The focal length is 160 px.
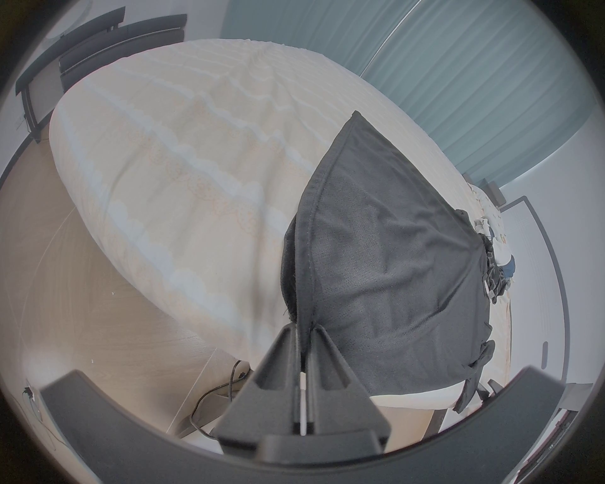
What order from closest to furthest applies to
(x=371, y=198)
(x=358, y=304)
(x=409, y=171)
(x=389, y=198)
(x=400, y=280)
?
1. (x=358, y=304)
2. (x=400, y=280)
3. (x=371, y=198)
4. (x=389, y=198)
5. (x=409, y=171)

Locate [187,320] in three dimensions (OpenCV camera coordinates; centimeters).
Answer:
(-8.1, 5.6, 9.5)

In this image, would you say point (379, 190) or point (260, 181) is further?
point (379, 190)

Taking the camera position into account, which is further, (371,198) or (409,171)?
(409,171)

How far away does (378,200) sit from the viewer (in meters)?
0.175

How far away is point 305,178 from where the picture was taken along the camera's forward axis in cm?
15.4

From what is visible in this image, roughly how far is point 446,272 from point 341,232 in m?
0.207

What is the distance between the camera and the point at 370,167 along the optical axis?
204 mm

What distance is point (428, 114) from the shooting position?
3.077 feet

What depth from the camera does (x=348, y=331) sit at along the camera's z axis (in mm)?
108

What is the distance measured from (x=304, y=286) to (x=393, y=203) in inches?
6.59

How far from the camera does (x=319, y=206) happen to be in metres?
0.137

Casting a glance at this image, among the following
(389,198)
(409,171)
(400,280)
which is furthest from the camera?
(409,171)

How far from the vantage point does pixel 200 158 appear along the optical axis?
0.119m

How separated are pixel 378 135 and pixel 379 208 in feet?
0.634

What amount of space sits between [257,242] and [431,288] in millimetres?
210

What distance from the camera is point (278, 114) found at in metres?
0.183

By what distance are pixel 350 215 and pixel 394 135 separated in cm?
41.7

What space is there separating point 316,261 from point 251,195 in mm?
73

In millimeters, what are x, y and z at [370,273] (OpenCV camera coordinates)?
(57, 26, 131)

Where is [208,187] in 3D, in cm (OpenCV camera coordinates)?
(-7.4, -4.3, 11.4)

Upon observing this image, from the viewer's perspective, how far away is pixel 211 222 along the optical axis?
0.107 meters

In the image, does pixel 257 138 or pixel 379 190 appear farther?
pixel 379 190
